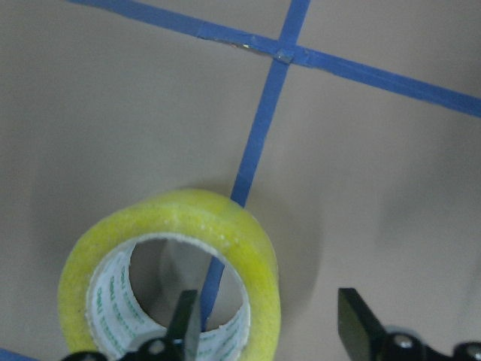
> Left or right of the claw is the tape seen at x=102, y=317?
left
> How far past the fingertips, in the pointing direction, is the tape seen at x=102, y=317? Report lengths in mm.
about 22 mm
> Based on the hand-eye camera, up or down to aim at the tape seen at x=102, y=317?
down
